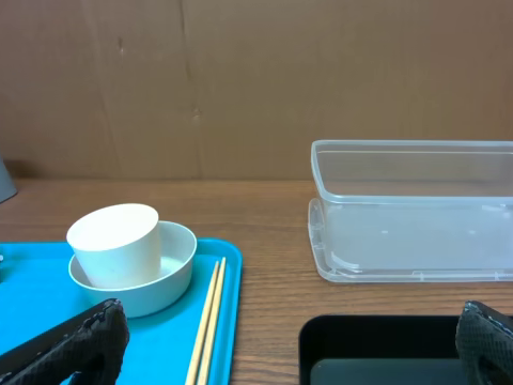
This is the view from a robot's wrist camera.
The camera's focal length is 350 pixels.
> Turn this picture through a half turn: is the white cup at (112, 236) then on the right or left of it?
right
> To slide the white cup at (112, 236) toward the centre of the photo, which side of it should I push, right or left?
left
> Turning the image 90 degrees counterclockwise, in which half would the teal tray at (12, 311) land, bottom or top?
bottom
> If someone blew on the small white bowl at (145, 298) from the side facing away from the middle of the photo, which way would it drift in the image, left or right?
right
> To drag the small white bowl at (145, 298) away from the centre of the photo, which way should it be pulled, left or right?
left
